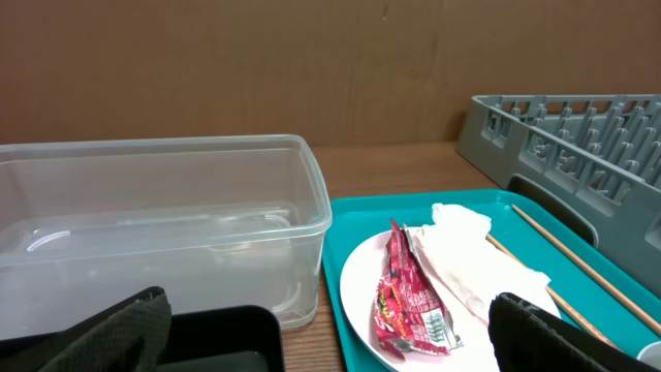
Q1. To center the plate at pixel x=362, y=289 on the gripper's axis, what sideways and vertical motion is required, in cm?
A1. You'd move 3 cm to the right and 14 cm down.

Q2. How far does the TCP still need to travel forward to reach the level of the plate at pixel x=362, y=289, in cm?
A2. 16 cm or so.

